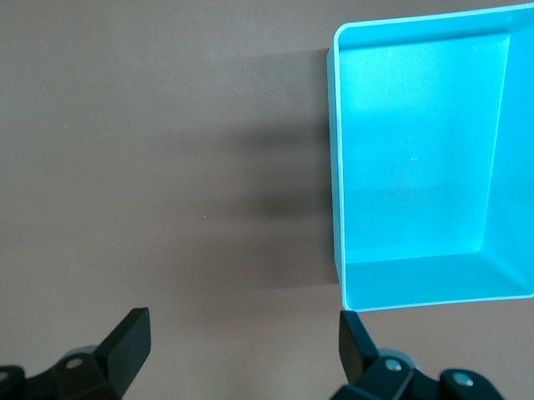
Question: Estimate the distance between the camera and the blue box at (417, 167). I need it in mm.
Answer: 440 millimetres.

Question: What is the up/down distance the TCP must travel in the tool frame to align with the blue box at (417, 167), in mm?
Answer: Up by 74 millimetres.

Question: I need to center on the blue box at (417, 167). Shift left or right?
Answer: Right.

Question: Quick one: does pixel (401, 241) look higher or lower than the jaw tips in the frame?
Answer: Higher.

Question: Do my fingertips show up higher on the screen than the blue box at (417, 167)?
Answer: No.

